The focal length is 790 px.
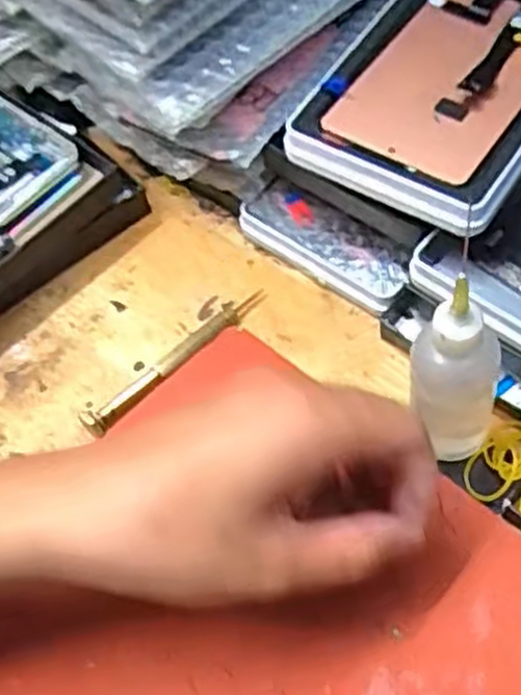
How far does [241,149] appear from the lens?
0.412 m

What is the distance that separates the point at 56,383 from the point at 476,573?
0.225 meters

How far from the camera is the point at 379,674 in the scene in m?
0.297

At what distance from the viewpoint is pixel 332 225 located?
0.421m

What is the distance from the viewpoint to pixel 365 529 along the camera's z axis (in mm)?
276

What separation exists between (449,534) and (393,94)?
0.651 ft

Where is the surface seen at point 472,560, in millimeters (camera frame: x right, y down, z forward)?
(91, 90, 318)

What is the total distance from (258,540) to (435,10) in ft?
0.937

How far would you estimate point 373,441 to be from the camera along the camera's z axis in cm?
27.2

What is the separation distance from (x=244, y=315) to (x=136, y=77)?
113 millimetres

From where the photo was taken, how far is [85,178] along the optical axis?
453mm

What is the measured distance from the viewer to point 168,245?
45.5 cm

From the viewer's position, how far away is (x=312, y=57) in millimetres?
445

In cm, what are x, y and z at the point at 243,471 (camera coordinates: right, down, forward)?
(-0.5, 4.0, 25.2)

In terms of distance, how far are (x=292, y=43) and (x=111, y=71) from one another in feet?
0.281

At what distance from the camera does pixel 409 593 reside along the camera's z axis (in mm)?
314

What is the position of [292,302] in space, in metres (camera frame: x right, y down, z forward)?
(0.019, -0.020, 0.420)
